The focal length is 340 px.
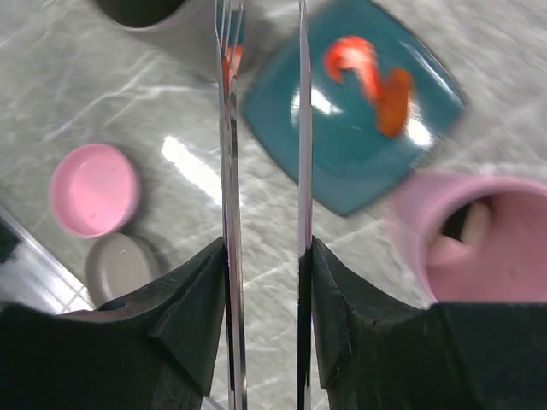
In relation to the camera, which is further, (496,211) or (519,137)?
(519,137)

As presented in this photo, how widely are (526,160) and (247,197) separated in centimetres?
30.1

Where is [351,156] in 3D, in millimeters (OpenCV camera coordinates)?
(76, -49, 356)

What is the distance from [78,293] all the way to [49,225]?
100mm

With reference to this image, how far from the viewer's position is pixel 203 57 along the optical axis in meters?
0.30

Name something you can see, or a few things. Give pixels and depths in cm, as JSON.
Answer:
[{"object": "teal plate", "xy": [342, 179], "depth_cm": 35.8}]

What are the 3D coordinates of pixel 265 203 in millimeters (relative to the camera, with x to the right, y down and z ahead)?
(-17, 1, 394)

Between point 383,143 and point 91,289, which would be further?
point 91,289

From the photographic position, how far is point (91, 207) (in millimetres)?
417

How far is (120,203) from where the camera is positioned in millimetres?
408

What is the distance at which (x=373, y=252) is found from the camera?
38.1 centimetres

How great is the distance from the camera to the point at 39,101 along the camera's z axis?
0.42 m

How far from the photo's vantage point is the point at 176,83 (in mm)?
393

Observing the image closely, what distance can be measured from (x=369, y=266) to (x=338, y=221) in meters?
0.06

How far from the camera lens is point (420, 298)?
37.9 centimetres

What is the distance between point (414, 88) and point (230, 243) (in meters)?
0.29

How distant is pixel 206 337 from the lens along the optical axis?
0.343 feet
